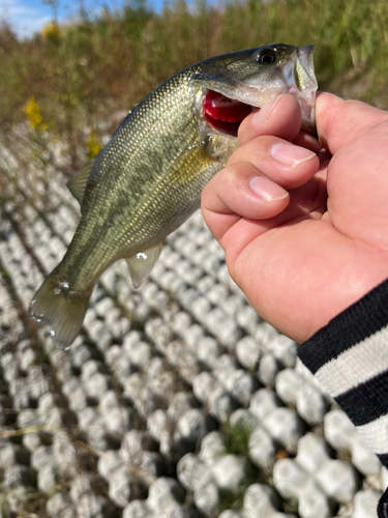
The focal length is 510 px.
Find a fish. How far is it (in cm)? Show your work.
Pixel: (163, 170)
Endpoints: (33, 317), (277, 44)
Size in the image = sqrt((277 - 33)**2 + (317 - 44)**2) = 366 px
Physical size ~ 18.0 cm
Depth = focal length * physical size / size in the image = 510 * 18.0 / 366 = 25.1 cm
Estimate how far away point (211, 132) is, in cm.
23.5
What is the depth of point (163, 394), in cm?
36.5
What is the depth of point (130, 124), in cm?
24.8
